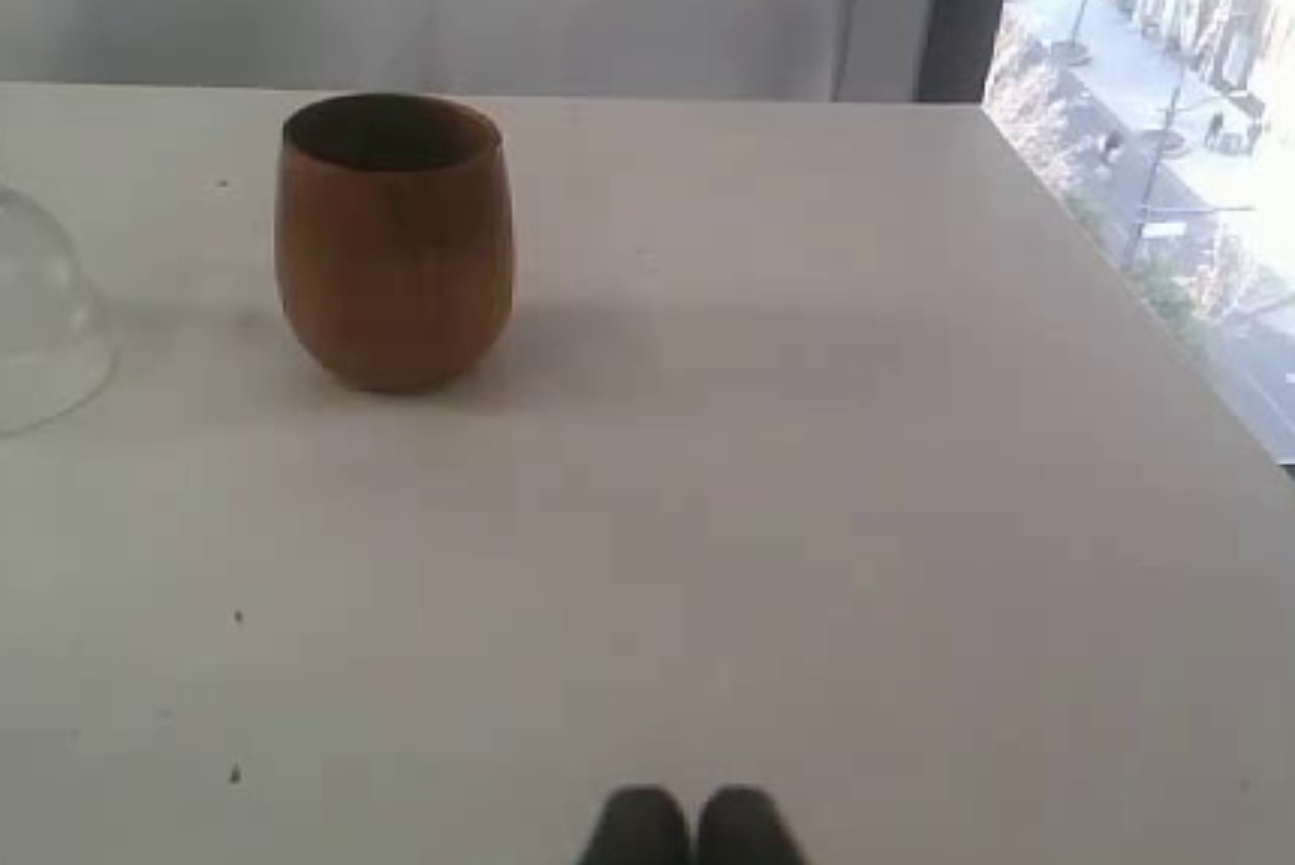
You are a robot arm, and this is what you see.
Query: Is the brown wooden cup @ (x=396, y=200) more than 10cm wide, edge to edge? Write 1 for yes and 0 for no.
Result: 0
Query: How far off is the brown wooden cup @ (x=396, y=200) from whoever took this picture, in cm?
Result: 44.4
